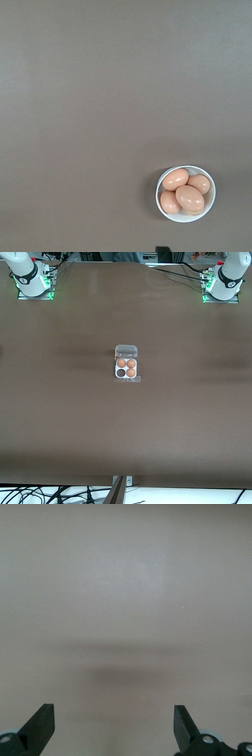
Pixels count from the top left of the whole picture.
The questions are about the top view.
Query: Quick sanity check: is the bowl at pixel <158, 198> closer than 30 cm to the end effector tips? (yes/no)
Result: No.
